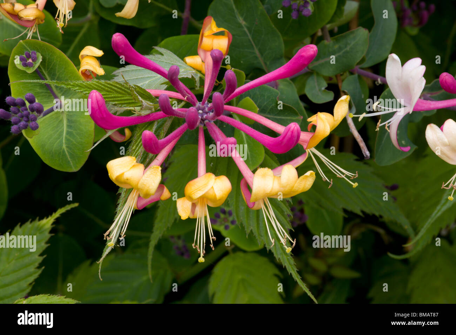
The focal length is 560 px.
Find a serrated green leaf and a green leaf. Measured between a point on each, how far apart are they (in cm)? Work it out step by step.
Serrated green leaf: pixel (153, 77), depth ~ 19.2 cm
Green leaf: pixel (259, 223), depth ~ 20.4 cm
Gap in the image plane ~ 6.3 cm
Depth gap = 20.4 - 19.2 = 1.2 cm
Straight-line distance = sqrt(gap in the image plane**2 + depth gap**2) = sqrt(6.3**2 + 1.2**2) = 6.4 cm
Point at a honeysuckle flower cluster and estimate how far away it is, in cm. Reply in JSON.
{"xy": [207, 119], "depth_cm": 18.3}
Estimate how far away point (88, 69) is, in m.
0.19
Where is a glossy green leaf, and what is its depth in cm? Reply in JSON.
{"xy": [56, 124], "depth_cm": 20.6}
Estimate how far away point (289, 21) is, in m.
0.23
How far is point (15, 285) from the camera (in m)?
0.24
